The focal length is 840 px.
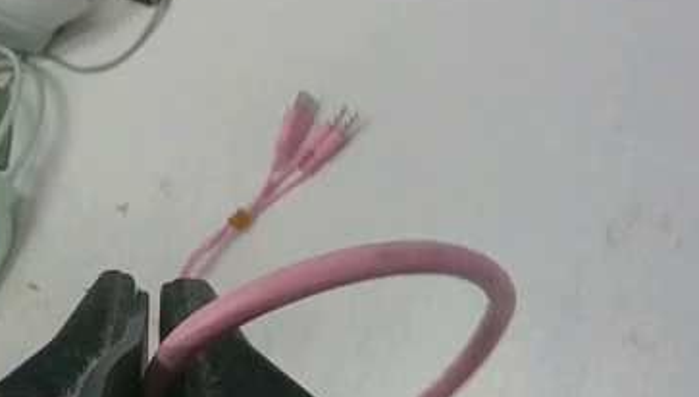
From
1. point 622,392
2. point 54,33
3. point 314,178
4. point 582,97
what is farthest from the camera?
point 54,33

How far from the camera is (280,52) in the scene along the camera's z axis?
0.57 m

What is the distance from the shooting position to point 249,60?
576mm

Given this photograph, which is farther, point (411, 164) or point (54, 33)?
point (54, 33)

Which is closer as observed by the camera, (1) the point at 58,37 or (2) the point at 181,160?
(2) the point at 181,160

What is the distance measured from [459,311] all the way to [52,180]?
33.3 cm

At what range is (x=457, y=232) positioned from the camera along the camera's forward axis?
18.43 inches

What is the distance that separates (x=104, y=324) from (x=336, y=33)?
46.1 centimetres

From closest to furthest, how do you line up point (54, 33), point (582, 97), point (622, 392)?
1. point (622, 392)
2. point (582, 97)
3. point (54, 33)

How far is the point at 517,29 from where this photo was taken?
49.9cm

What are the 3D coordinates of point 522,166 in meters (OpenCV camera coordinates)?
(0.088, -0.017, 0.466)

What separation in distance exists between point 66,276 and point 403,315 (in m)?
0.25

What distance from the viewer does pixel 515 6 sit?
50.5 cm

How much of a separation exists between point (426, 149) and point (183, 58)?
8.27 inches

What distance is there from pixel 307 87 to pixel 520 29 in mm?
133

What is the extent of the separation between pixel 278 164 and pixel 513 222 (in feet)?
0.49

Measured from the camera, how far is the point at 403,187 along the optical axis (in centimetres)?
49.1

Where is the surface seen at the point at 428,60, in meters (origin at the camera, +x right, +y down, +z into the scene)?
(0.044, -0.082, 0.516)

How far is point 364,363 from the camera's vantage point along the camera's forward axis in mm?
461

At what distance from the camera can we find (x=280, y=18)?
57.8 centimetres

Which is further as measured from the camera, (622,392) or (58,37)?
(58,37)

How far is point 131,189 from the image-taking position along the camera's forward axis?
57.7cm

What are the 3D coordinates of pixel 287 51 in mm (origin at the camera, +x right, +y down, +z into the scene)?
(-42, -99, 565)
